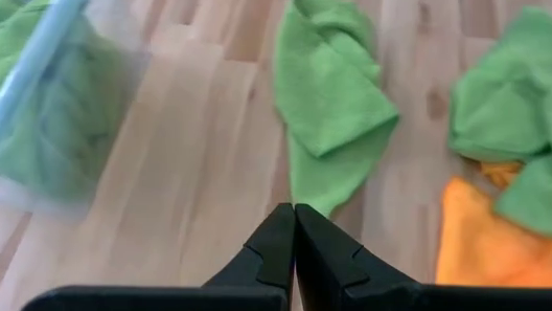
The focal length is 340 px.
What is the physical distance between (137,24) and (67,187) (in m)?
0.23

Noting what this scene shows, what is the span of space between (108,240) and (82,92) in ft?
0.44

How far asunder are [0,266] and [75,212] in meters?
0.08

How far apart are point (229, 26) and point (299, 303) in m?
0.32

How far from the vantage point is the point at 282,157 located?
1.106 ft

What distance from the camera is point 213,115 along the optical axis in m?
0.36

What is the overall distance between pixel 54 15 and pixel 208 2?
23.6 cm

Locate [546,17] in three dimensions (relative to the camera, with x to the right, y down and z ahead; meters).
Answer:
(0.287, -0.147, 0.368)

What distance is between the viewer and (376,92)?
1.064 feet

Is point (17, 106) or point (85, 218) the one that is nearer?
point (17, 106)

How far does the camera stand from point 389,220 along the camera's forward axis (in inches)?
12.15

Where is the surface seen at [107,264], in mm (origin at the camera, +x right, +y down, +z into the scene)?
(-153, 98, 298)

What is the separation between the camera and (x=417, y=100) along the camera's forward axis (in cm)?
36.0

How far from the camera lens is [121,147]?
0.35 m

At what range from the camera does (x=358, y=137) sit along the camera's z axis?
1.038 ft

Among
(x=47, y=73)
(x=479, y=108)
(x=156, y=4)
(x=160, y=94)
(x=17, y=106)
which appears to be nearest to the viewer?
(x=17, y=106)

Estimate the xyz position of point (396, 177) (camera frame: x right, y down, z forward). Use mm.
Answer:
(115, 21, 325)

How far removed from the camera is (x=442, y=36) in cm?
39.4

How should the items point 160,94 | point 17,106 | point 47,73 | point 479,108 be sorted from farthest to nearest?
point 160,94, point 479,108, point 47,73, point 17,106

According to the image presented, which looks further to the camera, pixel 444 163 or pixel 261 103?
pixel 261 103

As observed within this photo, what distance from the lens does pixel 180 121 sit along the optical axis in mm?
357

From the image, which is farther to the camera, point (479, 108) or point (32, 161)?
point (479, 108)

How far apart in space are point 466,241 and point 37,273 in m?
0.38
